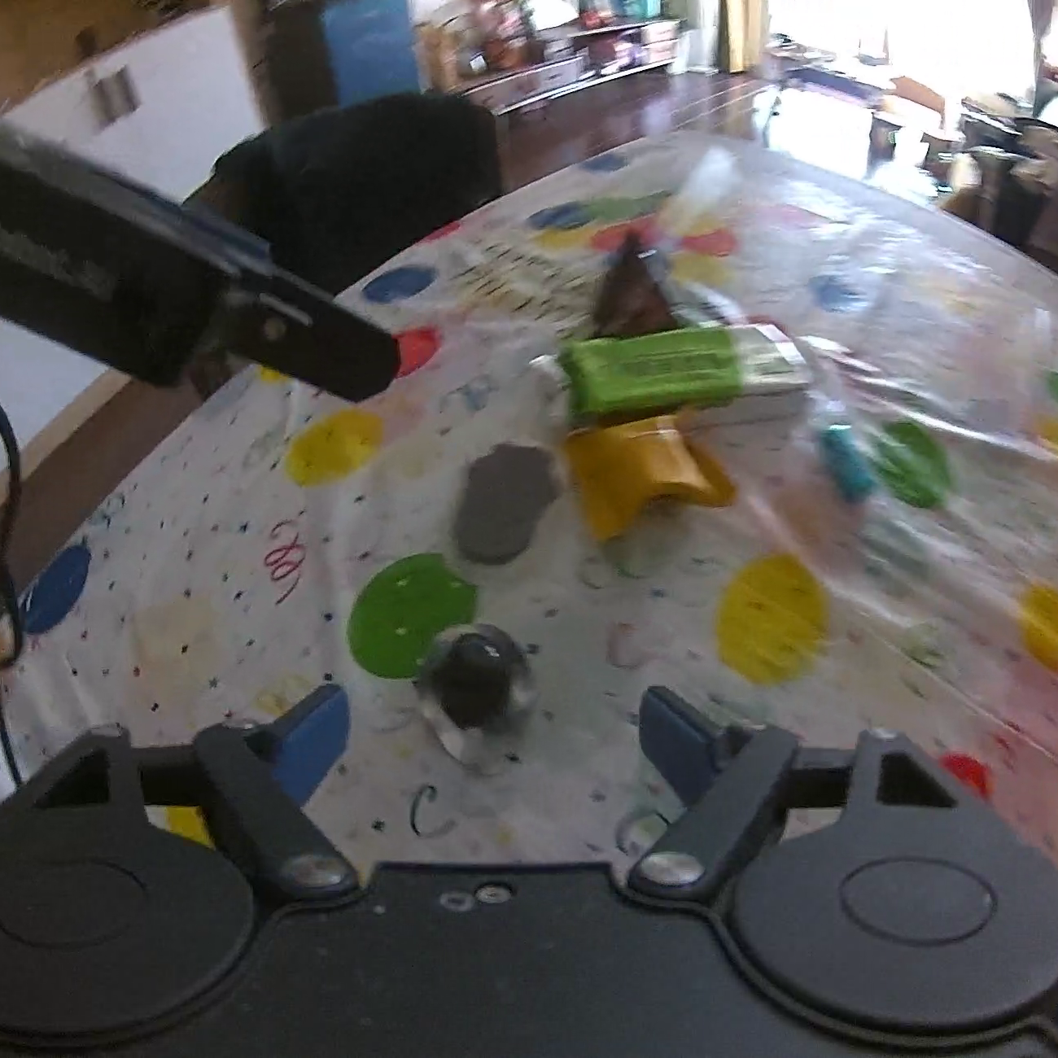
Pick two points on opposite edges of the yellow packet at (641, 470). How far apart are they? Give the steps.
Real span: about 4.9 cm
Edges: (576, 490), (699, 454)
Apparent span = sqrt((699 - 576)^2 + (490 - 454)^2) = 128 px
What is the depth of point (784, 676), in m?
0.183
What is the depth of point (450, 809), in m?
0.172
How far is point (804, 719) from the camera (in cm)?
17.5
